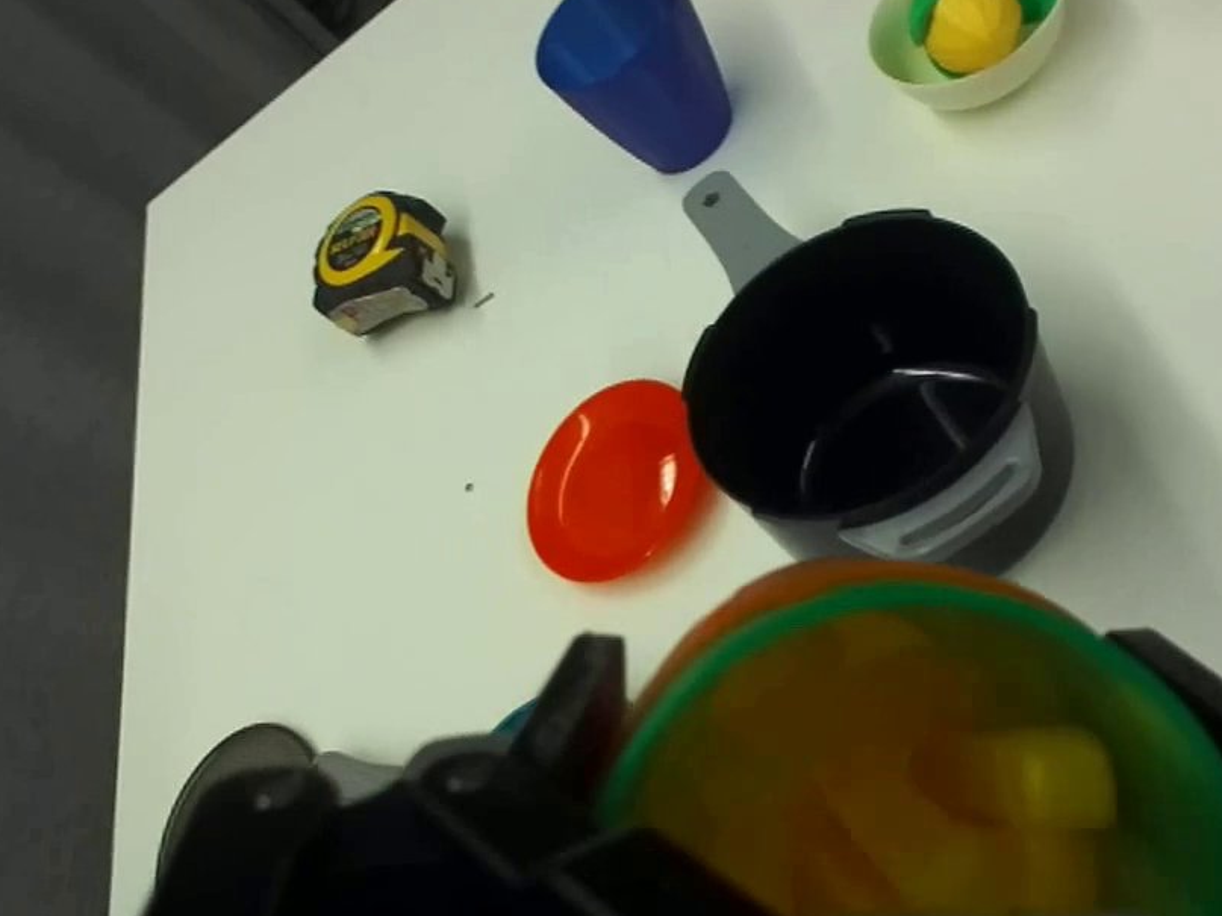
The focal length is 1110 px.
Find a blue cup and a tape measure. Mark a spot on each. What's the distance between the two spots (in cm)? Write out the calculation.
Blue cup: at (629, 68), depth ≈ 50.1 cm
Tape measure: at (386, 277), depth ≈ 61.0 cm
Gap across the image ≈ 15.1 cm
Depth gap = 61.0 − 50.1 = 10.9 cm
Total distance = √(gap across the image² + depth gap²) = √(15.1² + 10.9²) = 18.6 cm
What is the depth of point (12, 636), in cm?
113.0
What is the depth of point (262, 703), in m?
0.587
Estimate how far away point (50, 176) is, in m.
1.469
